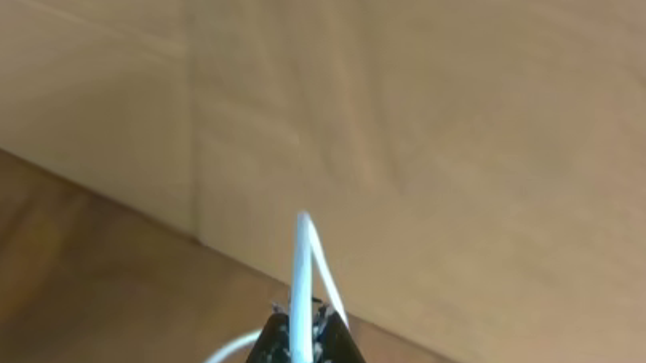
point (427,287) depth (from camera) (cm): 28.8
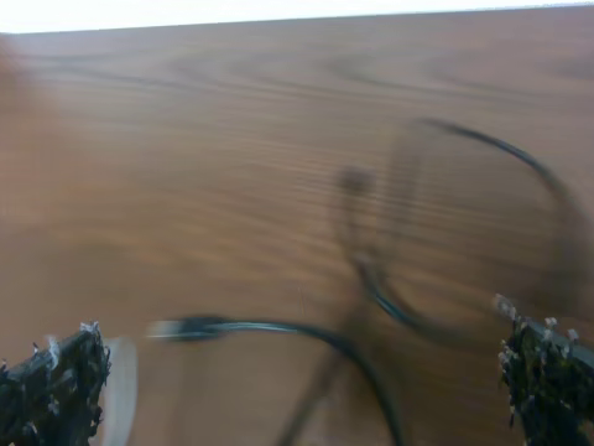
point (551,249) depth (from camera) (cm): 23.2
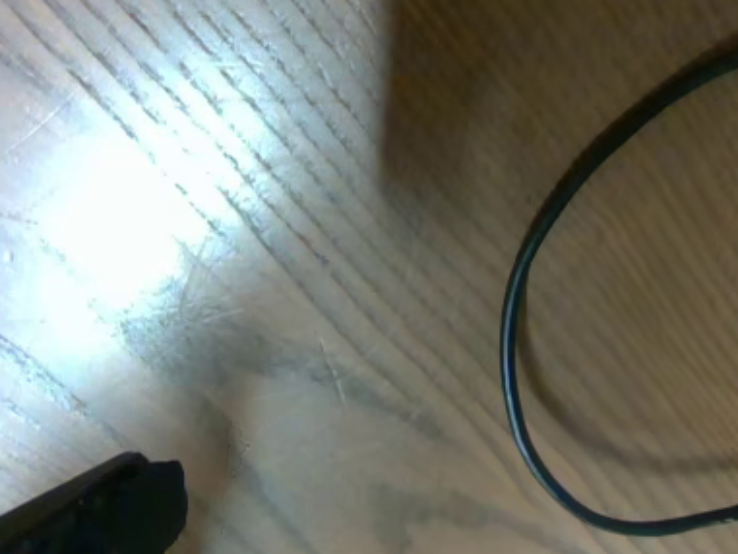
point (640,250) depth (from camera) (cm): 17.2
